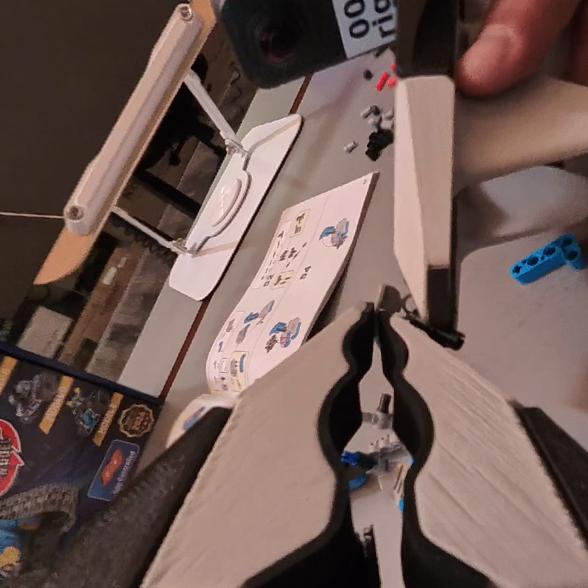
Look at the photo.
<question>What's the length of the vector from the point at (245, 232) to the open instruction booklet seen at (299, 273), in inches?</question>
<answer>6.2in.</answer>
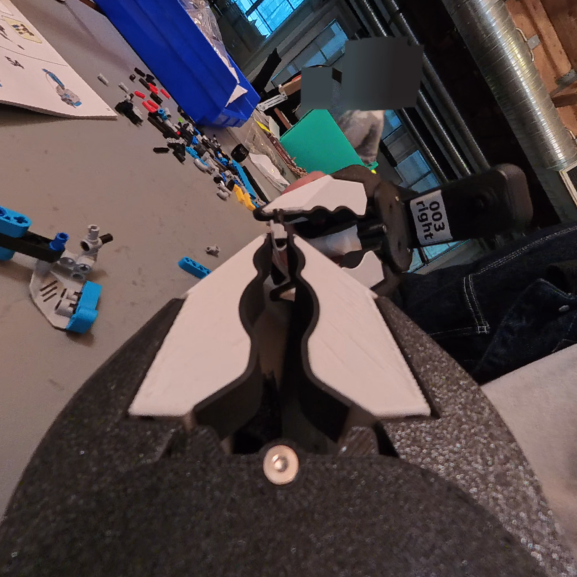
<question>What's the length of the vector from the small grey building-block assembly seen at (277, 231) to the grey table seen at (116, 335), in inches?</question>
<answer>4.3in.</answer>
